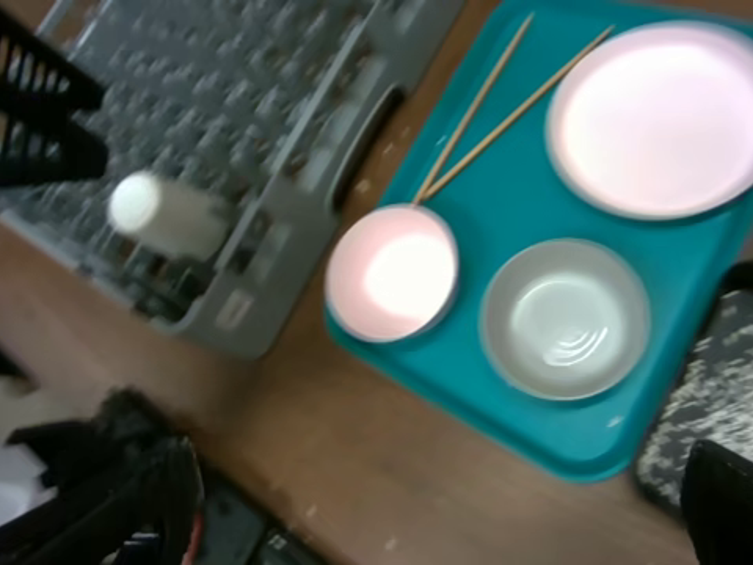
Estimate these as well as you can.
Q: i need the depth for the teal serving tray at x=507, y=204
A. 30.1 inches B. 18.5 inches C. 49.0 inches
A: B.
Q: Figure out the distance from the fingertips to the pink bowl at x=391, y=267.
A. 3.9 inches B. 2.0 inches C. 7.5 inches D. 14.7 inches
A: D.
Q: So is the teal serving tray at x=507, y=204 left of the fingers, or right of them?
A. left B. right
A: B.
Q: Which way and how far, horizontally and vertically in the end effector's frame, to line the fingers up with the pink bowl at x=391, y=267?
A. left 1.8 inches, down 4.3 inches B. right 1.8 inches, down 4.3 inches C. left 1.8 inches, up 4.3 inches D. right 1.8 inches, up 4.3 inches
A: A.
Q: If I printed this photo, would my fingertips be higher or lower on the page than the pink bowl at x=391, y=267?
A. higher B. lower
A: B.
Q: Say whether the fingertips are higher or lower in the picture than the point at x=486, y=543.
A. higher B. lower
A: A.
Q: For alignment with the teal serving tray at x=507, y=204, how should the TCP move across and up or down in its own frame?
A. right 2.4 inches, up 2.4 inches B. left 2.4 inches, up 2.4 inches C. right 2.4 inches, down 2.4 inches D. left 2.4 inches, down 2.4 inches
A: C.
